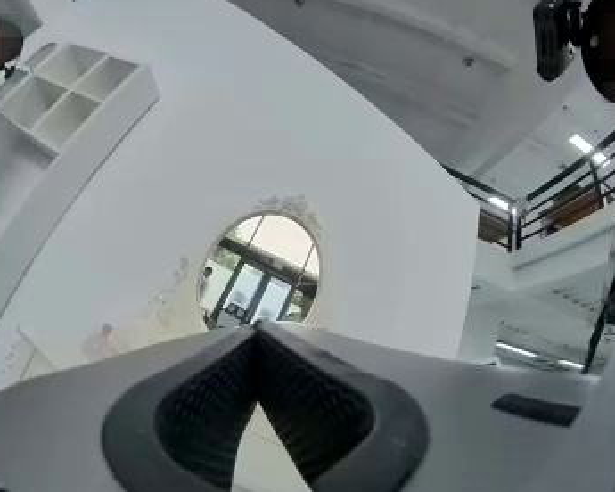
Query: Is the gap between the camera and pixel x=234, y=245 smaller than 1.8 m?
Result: Yes.
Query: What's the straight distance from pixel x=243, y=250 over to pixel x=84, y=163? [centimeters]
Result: Estimated: 88.8 cm.
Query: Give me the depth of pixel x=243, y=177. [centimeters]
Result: About 118.6 cm.
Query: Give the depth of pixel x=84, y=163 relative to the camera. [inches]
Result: 38.2 in.
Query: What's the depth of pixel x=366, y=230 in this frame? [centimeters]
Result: It's about 120.3 cm away.
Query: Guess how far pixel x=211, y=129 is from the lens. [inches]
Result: Maybe 48.5 in.
